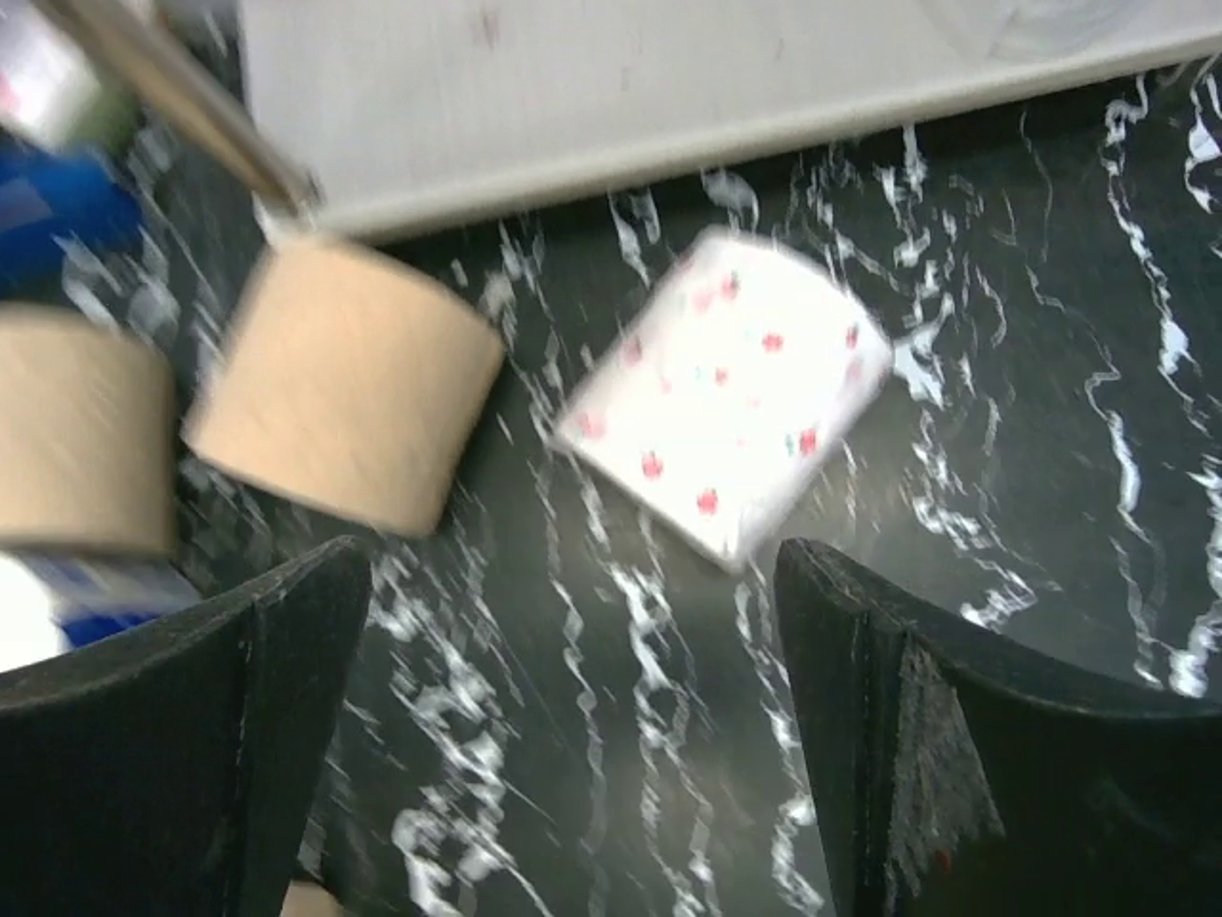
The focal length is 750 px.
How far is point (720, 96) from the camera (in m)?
0.35
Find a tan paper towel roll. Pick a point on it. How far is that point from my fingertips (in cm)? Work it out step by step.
Where the fingertips would meet: at (571, 550), depth ≈ 14.9 cm
Tan paper towel roll: at (346, 400), depth ≈ 32.1 cm
Ahead = object depth - fingertip depth = 32.1 - 14.9 = 17.2 cm
Right of the fingertips ≈ -10.6 cm
Down from the fingertips ≈ -4.5 cm
Total distance = √(ahead² + right² + down²) = √(17.2² + (-10.6)² + (-4.5)²) = 20.7 cm
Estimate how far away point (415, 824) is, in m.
0.39
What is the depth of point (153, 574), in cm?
39.5
